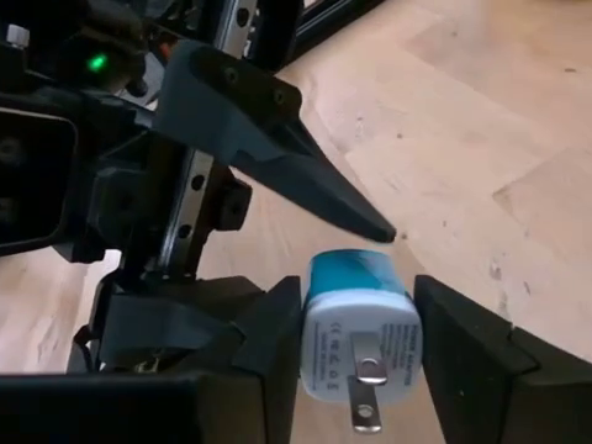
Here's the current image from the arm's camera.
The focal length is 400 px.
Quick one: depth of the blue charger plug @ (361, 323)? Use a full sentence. The distance between the lens and the blue charger plug @ (361, 323) is 8.8 cm.
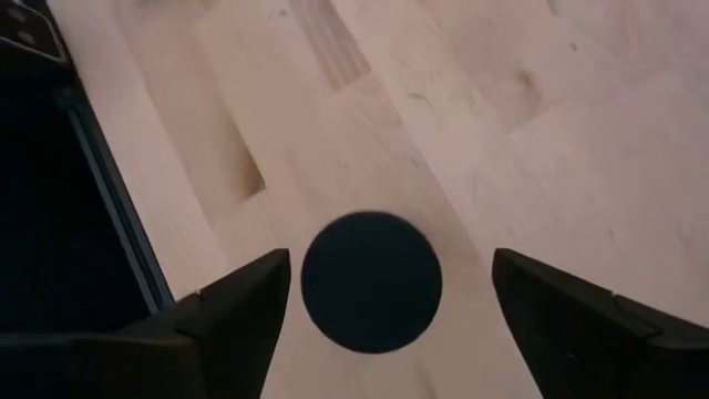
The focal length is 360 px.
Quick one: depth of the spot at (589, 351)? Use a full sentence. The distance between the lens and the spot at (589, 351) is 6.9 cm.
